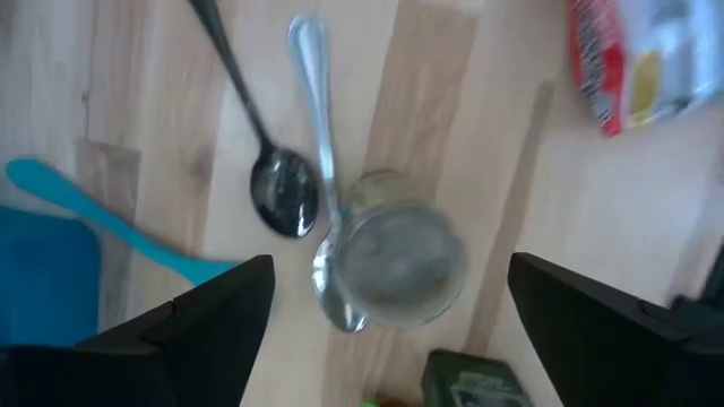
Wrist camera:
range the small jar at (398,259) to the surface at (210,367) ... 67 millimeters
Euclidean distance the surface at (65,192) to the surface at (688,299) ... 398 millimeters
the small jar at (398,259) distance from viewpoint ... 121 millimeters
